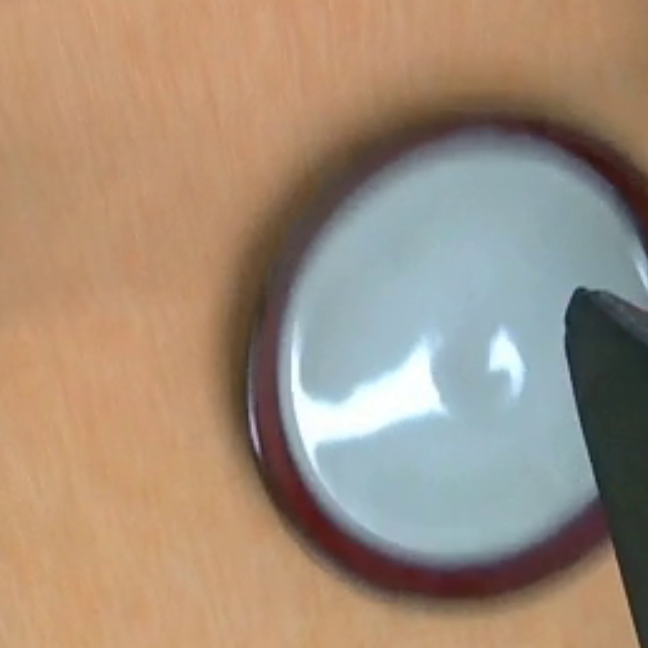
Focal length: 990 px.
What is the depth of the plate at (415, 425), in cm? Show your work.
True span ≈ 19.5 cm
Opposite edges: (355, 576), (572, 126)
Apparent span = √((572 − 355)² + (576 − 126)²) = 500 px
Depth = focal length × true span / apparent span = 990 × 19.5 / 500 = 38.6 cm
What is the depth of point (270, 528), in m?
0.387
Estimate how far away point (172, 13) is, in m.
0.345
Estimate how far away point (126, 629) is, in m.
0.372
